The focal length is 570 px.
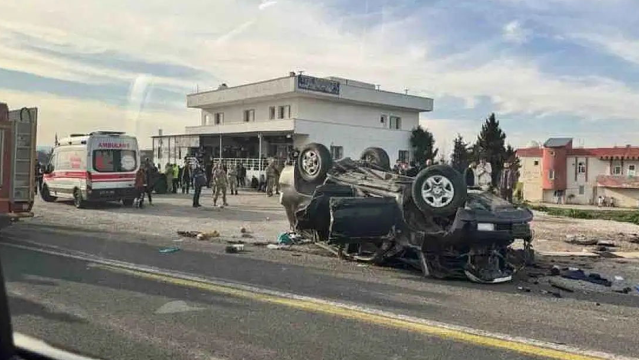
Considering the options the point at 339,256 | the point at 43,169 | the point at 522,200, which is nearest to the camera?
the point at 339,256

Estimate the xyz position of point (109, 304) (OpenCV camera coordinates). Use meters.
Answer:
(-2.13, 1.26, 5.78)

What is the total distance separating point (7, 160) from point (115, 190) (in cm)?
763

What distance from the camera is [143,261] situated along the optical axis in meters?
8.44

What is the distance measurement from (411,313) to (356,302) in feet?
2.20

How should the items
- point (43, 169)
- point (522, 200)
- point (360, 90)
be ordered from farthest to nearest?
point (360, 90) > point (522, 200) > point (43, 169)

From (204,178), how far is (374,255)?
11229 millimetres

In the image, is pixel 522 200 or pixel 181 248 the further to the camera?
pixel 522 200

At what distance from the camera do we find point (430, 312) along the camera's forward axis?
568 cm

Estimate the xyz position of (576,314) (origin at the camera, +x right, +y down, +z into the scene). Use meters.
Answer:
(2.56, 1.34, 5.72)

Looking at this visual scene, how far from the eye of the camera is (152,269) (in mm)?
7721

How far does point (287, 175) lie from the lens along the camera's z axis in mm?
9810

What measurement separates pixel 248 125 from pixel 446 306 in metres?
33.2

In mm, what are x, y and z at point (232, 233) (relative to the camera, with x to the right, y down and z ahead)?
(-1873, 1163, 12376)

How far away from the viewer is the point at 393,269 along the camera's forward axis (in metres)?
8.11

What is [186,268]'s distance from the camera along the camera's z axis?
7958 millimetres

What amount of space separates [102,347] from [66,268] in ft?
12.2

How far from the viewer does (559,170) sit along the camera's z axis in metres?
39.6

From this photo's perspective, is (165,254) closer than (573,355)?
No

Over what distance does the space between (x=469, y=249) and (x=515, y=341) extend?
108 inches

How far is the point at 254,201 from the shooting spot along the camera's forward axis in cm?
2254

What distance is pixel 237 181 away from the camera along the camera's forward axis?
3141 centimetres

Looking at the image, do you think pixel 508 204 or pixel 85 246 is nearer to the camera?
pixel 508 204
